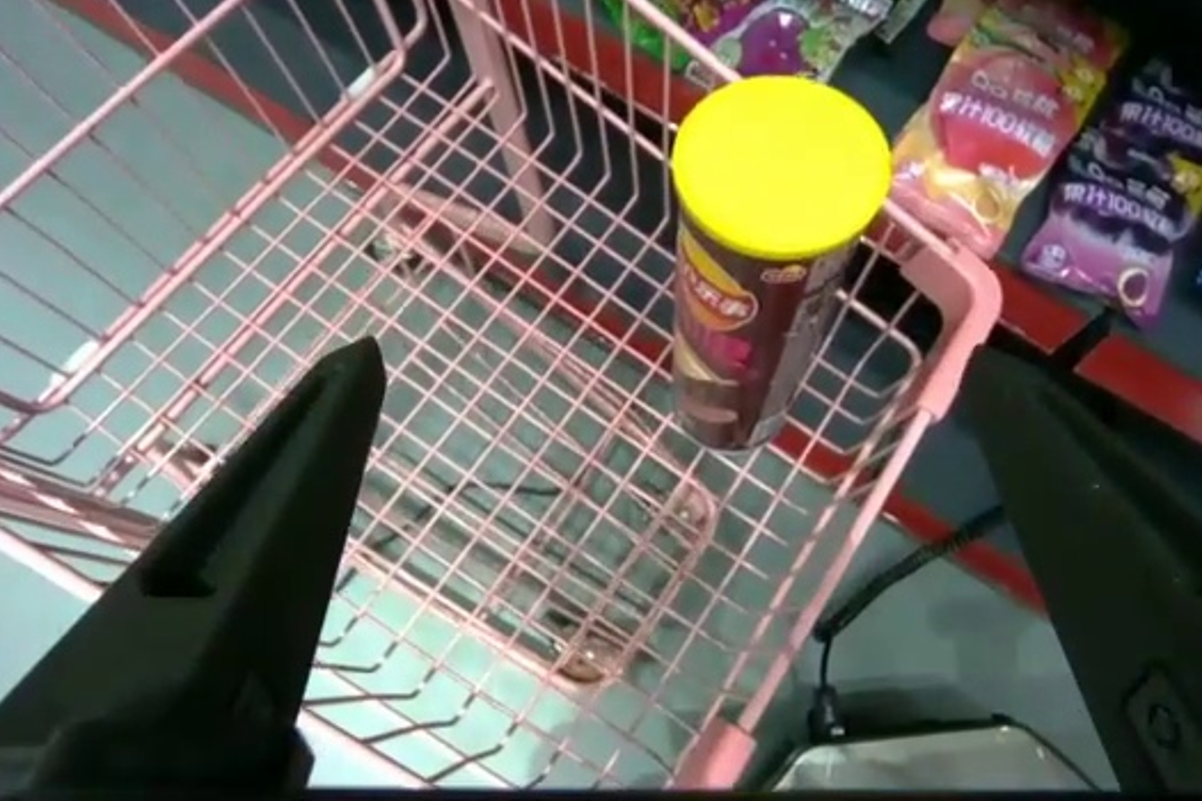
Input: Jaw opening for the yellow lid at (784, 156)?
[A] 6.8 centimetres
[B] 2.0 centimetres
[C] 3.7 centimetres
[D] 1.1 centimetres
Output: [A] 6.8 centimetres
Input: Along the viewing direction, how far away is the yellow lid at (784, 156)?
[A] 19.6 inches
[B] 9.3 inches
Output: [B] 9.3 inches
